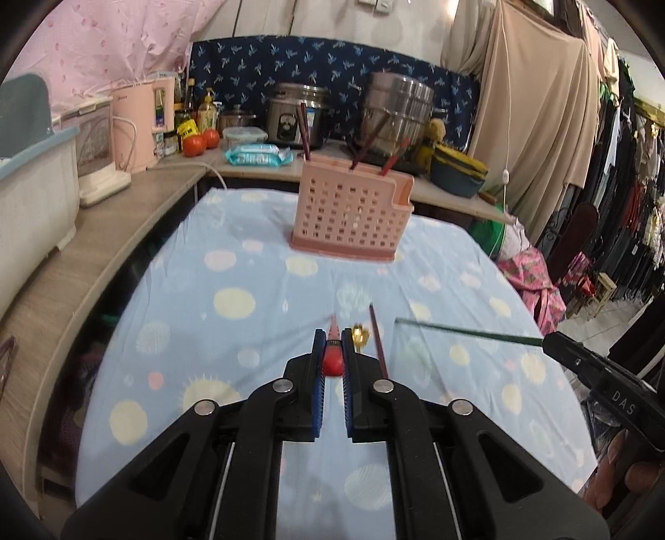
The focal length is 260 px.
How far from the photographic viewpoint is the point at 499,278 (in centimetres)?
48.5

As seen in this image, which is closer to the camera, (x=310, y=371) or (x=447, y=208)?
(x=310, y=371)

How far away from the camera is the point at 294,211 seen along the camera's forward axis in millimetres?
514

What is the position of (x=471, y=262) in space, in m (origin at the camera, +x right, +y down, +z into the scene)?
(0.307, -0.015, 0.510)

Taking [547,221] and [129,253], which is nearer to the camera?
[129,253]

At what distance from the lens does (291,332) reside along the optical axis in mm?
284

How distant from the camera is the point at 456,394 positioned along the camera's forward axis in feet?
0.827

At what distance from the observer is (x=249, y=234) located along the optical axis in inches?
16.29

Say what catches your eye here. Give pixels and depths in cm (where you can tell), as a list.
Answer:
- table [233,266]: 34.5 cm
- pink kettle [135,125]: 40.3 cm
- rice cooker [297,116]
- red chopstick [333,359]
- steel steamer pot [397,116]: 74.6 cm
- pink perforated utensil holder [351,216]: 38.3 cm

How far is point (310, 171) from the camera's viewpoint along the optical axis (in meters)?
0.339

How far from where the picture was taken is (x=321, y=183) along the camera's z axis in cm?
35.0

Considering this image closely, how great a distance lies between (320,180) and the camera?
347 mm

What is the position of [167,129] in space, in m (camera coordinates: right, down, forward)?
(-0.425, -0.357, 0.479)

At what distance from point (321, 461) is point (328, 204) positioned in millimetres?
327

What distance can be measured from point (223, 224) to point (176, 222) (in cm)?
15.0

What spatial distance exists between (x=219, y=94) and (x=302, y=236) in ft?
3.539

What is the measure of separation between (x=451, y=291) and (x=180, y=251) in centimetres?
45.2

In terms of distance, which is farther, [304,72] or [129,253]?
[304,72]
